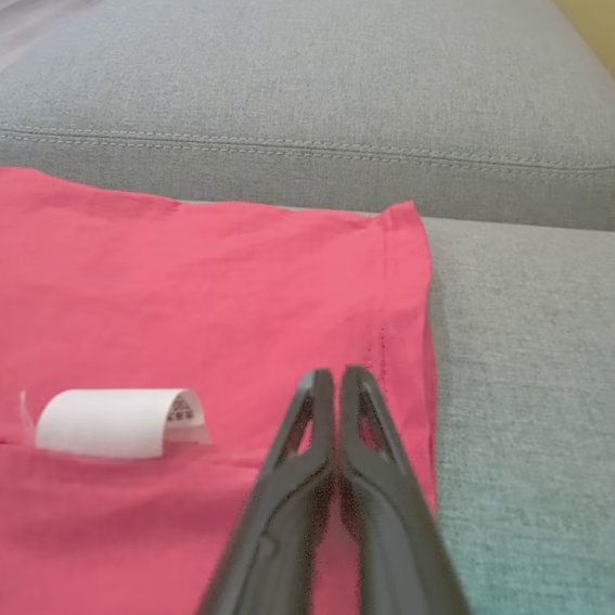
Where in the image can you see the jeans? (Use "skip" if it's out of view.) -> skip
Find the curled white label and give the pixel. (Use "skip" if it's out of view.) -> <114, 421>
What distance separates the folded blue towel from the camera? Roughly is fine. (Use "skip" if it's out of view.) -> skip
